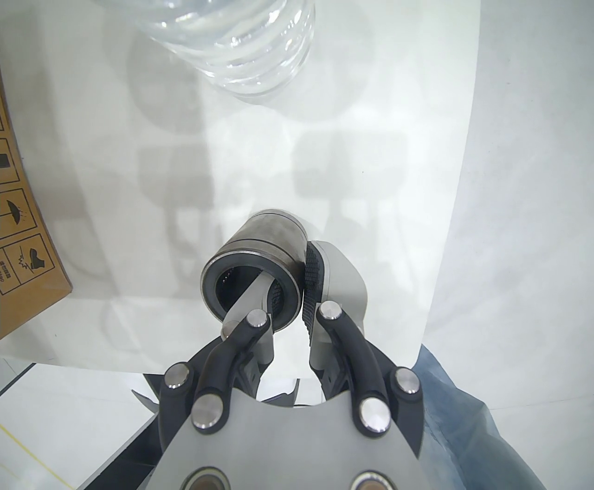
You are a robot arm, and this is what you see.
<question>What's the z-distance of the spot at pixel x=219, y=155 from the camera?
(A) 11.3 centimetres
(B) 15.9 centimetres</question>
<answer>B</answer>
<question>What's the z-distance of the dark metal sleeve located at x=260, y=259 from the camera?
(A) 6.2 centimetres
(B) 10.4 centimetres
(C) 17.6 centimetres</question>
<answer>B</answer>
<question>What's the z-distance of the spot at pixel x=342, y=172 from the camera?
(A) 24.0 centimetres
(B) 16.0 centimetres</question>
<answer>B</answer>
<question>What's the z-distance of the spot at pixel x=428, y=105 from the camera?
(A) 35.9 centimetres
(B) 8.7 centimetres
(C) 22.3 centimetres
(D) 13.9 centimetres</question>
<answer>D</answer>
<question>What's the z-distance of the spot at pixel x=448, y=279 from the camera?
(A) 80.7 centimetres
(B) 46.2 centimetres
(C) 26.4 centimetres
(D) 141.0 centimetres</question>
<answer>A</answer>
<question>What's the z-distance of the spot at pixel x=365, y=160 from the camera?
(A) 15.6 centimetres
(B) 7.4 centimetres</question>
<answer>A</answer>
